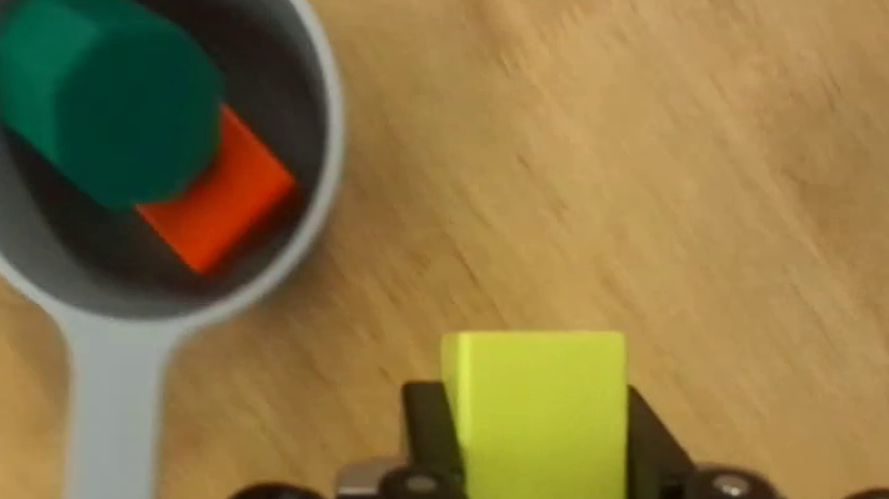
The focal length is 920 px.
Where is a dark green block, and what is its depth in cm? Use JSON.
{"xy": [111, 96], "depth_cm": 18.2}
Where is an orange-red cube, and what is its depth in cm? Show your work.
Pixel: (223, 198)
Edge pixels: (166, 242), (267, 146)
Span in the image = √((267 − 166)² + (242 − 146)²) = 139 px
True span ≈ 3.3 cm
Depth = focal length × true span ÷ span in the image = 920 × 3.3 ÷ 139 = 21.8 cm
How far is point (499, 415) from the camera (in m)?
0.152
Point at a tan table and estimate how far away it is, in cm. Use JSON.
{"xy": [737, 198], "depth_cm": 24.6}
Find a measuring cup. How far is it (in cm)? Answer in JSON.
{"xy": [130, 323], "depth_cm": 19.1}
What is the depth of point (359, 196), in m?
0.250
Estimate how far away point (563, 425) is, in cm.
15.2
